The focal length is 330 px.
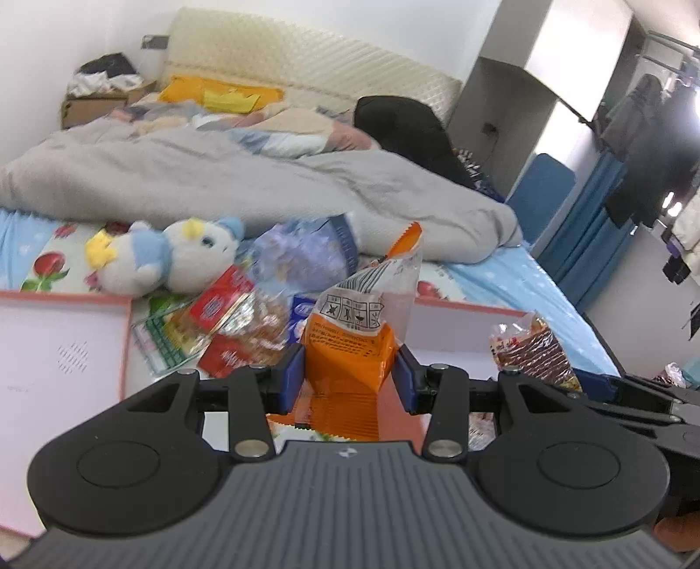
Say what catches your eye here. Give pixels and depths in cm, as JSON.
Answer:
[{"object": "orange packet", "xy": [350, 350], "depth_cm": 13.8}]

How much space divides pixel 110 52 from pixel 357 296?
2.30 meters

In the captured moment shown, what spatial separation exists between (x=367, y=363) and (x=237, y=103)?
154.6cm

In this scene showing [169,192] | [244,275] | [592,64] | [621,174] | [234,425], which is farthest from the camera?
[621,174]

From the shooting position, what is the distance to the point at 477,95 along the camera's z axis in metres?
1.87

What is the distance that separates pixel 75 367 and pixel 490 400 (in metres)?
0.47

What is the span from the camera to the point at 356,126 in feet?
4.41

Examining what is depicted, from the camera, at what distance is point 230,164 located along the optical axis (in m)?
0.75

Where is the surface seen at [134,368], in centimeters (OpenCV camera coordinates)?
(-28.2, 12.4, 35.2)

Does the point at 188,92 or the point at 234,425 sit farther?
the point at 188,92

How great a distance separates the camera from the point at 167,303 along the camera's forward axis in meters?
0.45

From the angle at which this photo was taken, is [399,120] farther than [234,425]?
Yes

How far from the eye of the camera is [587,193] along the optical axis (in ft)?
6.55

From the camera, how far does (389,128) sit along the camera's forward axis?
1.21 meters

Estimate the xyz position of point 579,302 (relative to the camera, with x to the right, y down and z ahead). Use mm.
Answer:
(1807, 222, 2094)

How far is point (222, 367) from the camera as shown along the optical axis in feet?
1.30

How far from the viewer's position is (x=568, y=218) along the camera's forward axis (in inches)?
85.44

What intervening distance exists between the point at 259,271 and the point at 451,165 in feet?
3.21
